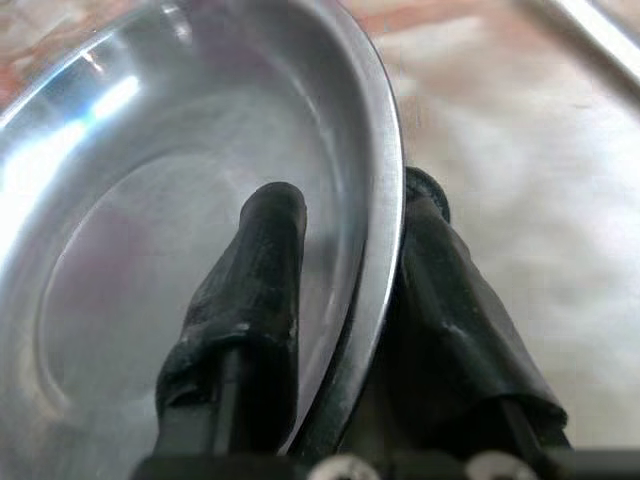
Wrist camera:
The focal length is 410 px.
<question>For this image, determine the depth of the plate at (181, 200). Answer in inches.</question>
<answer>about 6 in</answer>
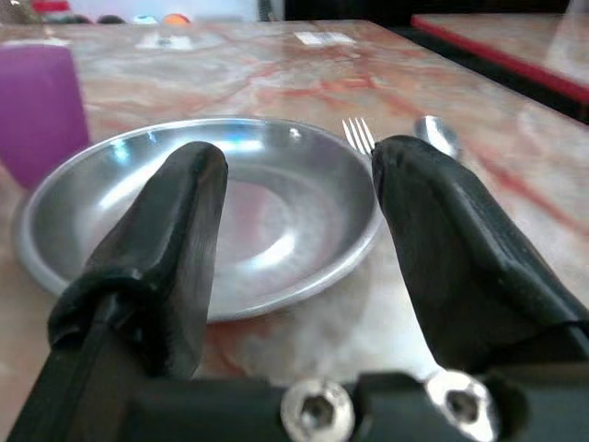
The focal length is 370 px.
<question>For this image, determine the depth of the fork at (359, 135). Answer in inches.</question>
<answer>about 13 in</answer>
